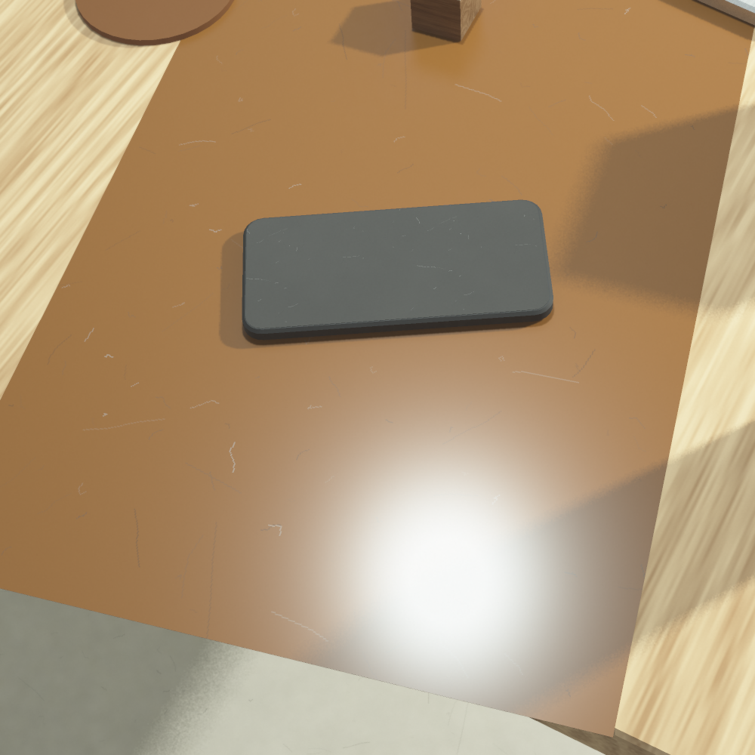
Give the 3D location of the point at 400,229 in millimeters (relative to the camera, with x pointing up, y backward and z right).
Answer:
(74, -721, 11)

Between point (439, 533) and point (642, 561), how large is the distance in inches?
3.44

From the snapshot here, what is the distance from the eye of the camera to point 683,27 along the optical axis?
800 mm

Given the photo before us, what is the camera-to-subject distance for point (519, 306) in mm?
690

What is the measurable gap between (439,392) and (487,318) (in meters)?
0.04

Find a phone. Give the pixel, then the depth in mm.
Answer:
[395,270], 707 mm

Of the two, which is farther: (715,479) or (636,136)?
(636,136)

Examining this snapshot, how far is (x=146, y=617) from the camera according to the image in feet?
2.04

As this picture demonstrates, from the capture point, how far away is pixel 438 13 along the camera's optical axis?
79.5cm

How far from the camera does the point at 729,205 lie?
0.73m

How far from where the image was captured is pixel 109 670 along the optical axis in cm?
150.7

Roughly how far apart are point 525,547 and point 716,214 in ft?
0.69

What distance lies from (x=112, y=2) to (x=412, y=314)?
28.9cm

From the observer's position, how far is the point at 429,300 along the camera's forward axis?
0.69 meters

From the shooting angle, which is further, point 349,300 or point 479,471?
point 349,300

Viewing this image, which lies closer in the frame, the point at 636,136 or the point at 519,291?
the point at 519,291

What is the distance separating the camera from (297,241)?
28.39 inches

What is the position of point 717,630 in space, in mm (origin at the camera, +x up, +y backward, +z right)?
(-105, -601, 141)
